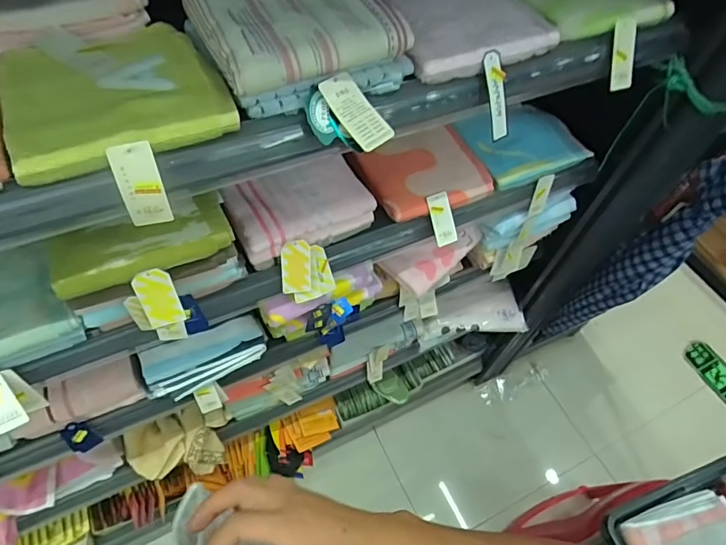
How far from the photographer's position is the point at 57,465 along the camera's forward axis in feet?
3.052

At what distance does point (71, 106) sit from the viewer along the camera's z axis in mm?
399

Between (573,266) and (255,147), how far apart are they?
2.771 feet

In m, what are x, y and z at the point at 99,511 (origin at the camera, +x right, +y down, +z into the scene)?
(-0.645, 0.584, 1.125)

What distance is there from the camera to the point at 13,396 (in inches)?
20.77

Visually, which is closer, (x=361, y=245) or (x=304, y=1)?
(x=304, y=1)

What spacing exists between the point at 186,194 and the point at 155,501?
0.901 metres

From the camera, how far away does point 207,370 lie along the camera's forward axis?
766 millimetres

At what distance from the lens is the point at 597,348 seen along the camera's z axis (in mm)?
2018

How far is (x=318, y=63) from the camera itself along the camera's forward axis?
1.415 ft

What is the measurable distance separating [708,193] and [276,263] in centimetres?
76.6

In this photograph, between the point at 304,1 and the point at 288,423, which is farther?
the point at 288,423

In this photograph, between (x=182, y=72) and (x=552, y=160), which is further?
(x=552, y=160)

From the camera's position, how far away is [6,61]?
0.427 metres

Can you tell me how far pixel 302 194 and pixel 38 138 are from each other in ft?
1.009

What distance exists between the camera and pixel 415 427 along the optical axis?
1.903 m

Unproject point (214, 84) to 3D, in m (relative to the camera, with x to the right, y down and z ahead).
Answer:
(-0.140, -0.178, 0.436)

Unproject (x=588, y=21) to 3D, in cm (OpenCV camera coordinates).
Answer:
(26.6, -29.7, 55.0)

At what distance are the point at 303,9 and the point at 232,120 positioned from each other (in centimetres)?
14.2

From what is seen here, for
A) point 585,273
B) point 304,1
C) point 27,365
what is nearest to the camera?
point 304,1

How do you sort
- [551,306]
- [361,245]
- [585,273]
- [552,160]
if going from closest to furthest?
[361,245]
[552,160]
[585,273]
[551,306]

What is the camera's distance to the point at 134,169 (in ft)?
1.297

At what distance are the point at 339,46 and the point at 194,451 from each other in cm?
87.4
